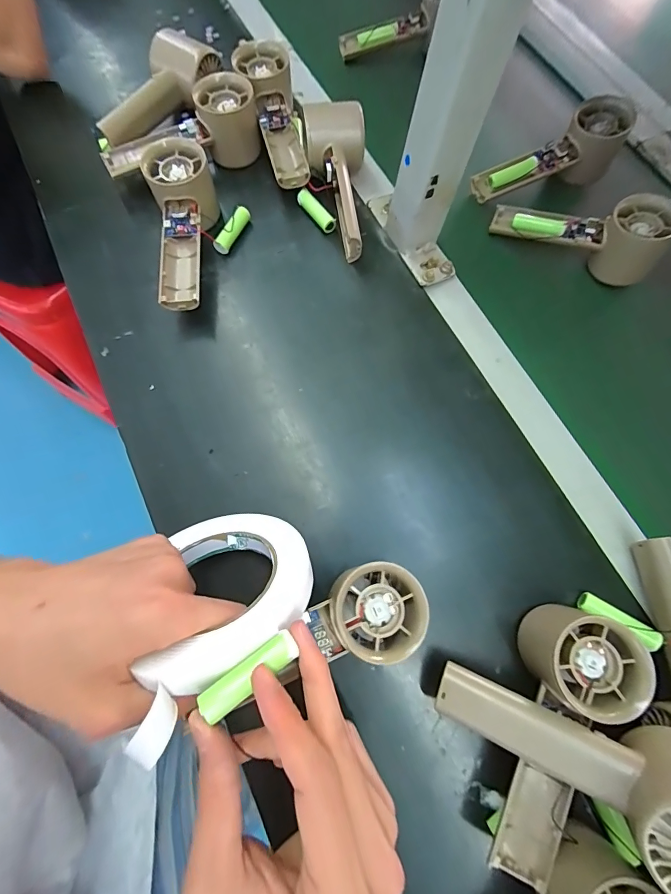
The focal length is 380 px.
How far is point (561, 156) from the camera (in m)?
0.382
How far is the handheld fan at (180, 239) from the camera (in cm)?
35.3
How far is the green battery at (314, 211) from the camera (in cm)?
38.5
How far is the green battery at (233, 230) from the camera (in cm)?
37.9
